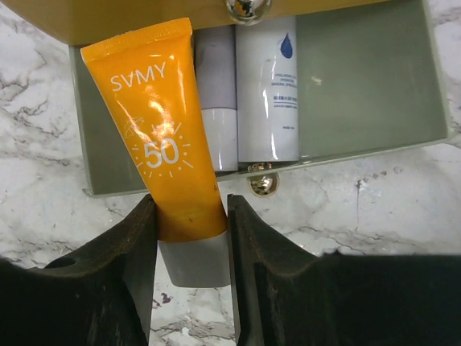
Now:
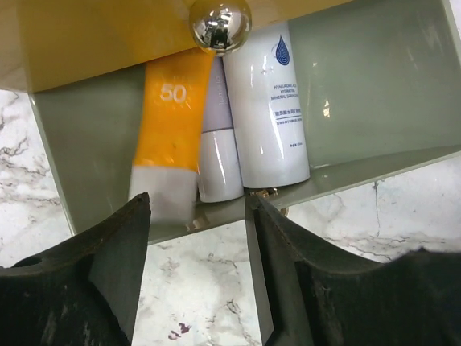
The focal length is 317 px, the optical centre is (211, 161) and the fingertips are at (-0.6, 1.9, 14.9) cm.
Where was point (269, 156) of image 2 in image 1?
[264, 134]
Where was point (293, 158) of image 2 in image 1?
[284, 139]
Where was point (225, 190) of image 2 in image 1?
[221, 163]
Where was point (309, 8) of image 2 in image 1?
[315, 5]
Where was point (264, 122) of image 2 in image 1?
[263, 103]
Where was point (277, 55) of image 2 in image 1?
[282, 49]
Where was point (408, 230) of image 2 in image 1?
[383, 229]
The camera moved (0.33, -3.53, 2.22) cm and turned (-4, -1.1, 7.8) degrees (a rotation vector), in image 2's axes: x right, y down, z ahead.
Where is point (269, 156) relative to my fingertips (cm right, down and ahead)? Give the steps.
Same point in image 1: (264, 134)
Lens distortion: small
Corrected for the turn = (264, 134) rotated by (4, 1.1, -7.8) degrees = (265, 104)
Disparity in y = 104 - 156 = -52 px
Pixels from centre = 104 - 161 = -57 px
Depth = (focal length * move down - pixels from centre * move ahead) / disparity = (317 * (-3.53) - (-57) * 2.22) / (-52) = (-1119.01 - (-126.54)) / (-52) = -992.47 / (-52) = 19.1 cm
Right of the camera = (x - centre x) * depth / focal length = (269 - 211) * 19.1 / 317 = 3.5 cm
Down from the camera = (y - centre y) * depth / focal length = (156 - 161) * 19.1 / 317 = -0.3 cm
Offset = (right, down, depth) - fingertips = (3.5, -0.3, 19.1) - (-0.6, 1.9, 14.9) = (4.1, -2.2, 4.2) cm
If I closed now, would that point be between the fingertips? no
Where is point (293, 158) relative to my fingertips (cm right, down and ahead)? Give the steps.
Same point in image 1: (284, 139)
Lens distortion: small
Corrected for the turn = (284, 139) rotated by (4, 1.1, -7.8) degrees = (286, 106)
Disparity in y = 106 - 158 = -52 px
Pixels from centre = 106 - 161 = -55 px
Depth = (focal length * move down - pixels from centre * move ahead) / disparity = (317 * (-3.53) - (-55) * 2.22) / (-52) = (-1119.01 - (-122.1)) / (-52) = -996.91 / (-52) = 19.2 cm
Right of the camera = (x - centre x) * depth / focal length = (293 - 211) * 19.2 / 317 = 5.0 cm
Down from the camera = (y - centre y) * depth / focal length = (158 - 161) * 19.2 / 317 = -0.2 cm
Offset = (right, down, depth) - fingertips = (5.0, -0.2, 19.2) - (-0.6, 1.9, 14.9) = (5.6, -2.1, 4.3) cm
If I closed now, would that point be between the fingertips? no
